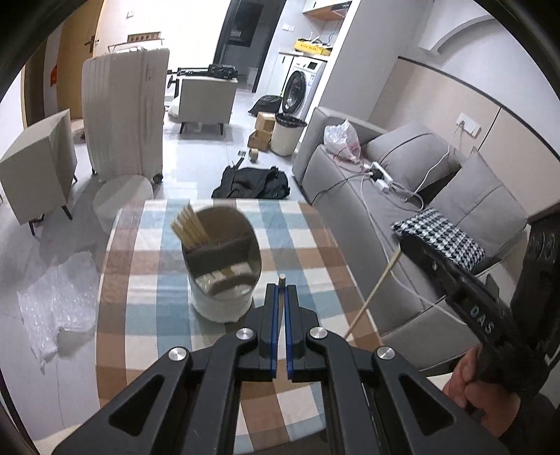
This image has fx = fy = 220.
Operator: How far away from the viewer does the white stool seen at (121, 198) sit? Tell me briefly.
Robot: Maybe 66.5 centimeters.
Operator: How big is the depth gap between the suitcase seen at (124, 112) and the spot at (312, 420)? Tell me briefly.
Robot: The gap is 30.2 centimeters.
Operator: Work out how far the houndstooth cushion seen at (439, 237) is from the grey sofa seen at (403, 195). Tell me briefly.
Robot: Somewhere around 40.1 centimeters.
Operator: Find the distance between the black bag seen at (256, 182) and the suitcase seen at (124, 112). Tell me briefly.
Robot: About 75.1 centimeters apart.
Operator: Need the closer of the checked tablecloth seen at (314, 237) and the white round utensil holder seen at (221, 276) to the camera. Tell me briefly.
Robot: the white round utensil holder
Operator: Compute the depth of the houndstooth cushion seen at (439, 237) in camera coordinates. Tell me briefly.
Robot: That's 57.8 centimeters.
